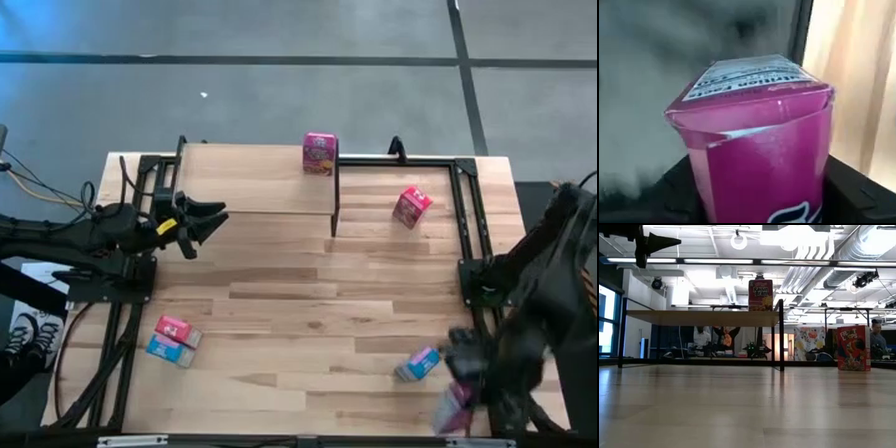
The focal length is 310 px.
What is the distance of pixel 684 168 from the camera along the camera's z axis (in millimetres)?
79

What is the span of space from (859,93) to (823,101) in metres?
0.31

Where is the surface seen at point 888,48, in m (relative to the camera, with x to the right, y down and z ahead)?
(0.154, -0.070, 0.340)

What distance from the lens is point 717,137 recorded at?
60 mm

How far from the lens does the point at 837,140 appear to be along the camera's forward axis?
35.9cm

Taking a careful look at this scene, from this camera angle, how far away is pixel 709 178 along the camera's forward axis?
2.46 inches

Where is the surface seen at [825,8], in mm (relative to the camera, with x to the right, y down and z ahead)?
(95, -126, 375)

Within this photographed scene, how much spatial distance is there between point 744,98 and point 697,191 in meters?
0.02

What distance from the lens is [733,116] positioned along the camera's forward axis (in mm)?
60

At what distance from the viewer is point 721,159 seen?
0.200 feet

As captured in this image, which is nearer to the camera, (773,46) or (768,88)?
(768,88)

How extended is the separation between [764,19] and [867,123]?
0.577 ft

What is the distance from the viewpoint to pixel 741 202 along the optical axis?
0.06m

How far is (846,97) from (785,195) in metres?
0.31

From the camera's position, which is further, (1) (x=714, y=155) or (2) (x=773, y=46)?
(2) (x=773, y=46)

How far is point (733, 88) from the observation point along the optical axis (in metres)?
0.07

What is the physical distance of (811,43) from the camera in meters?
0.38

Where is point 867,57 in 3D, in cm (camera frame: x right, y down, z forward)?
(13.5, -6.1, 34.9)

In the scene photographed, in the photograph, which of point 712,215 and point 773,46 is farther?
point 773,46

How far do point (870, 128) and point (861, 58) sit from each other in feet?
0.26
